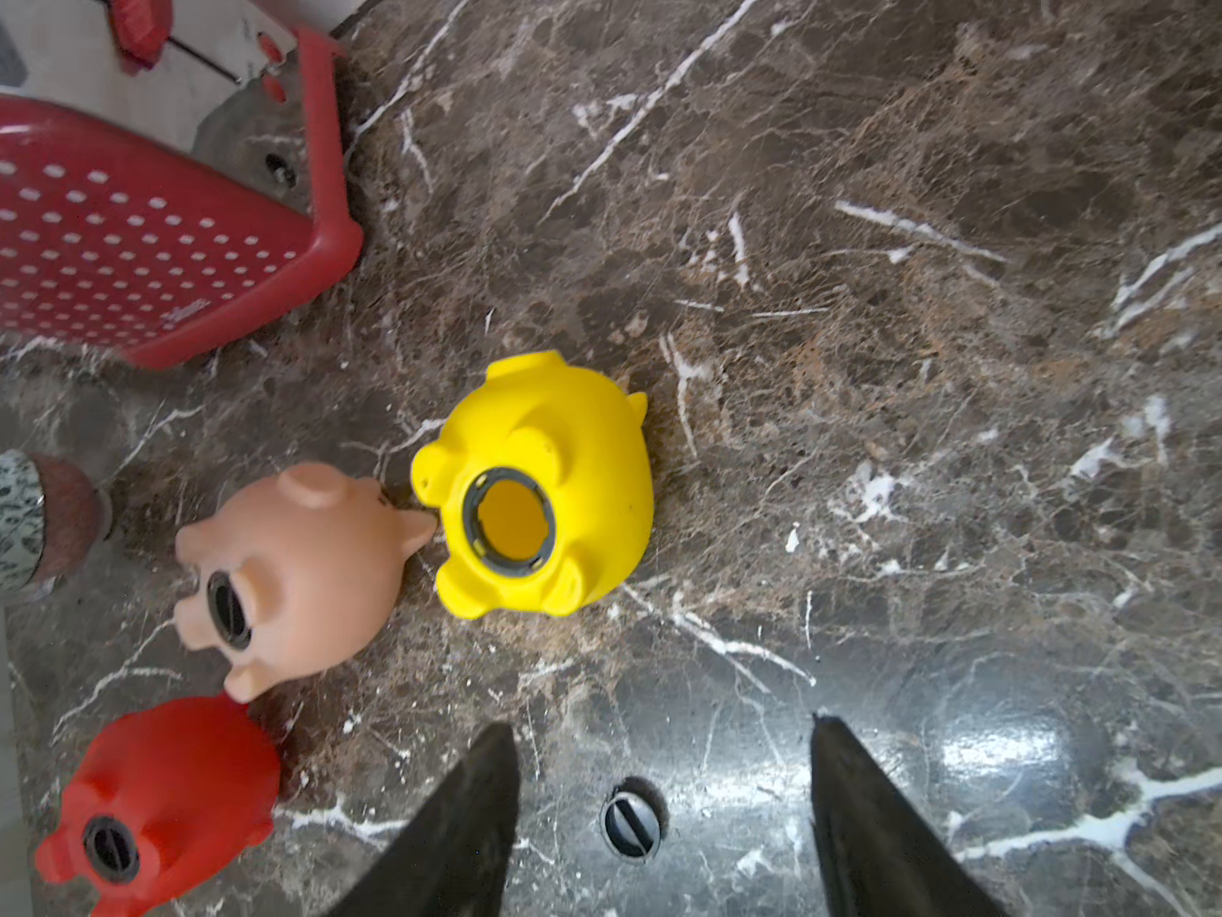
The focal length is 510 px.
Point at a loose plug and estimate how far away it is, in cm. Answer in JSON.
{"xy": [633, 819], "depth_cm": 29.6}
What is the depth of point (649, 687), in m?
0.297
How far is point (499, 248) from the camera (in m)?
0.346
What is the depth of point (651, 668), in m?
0.297
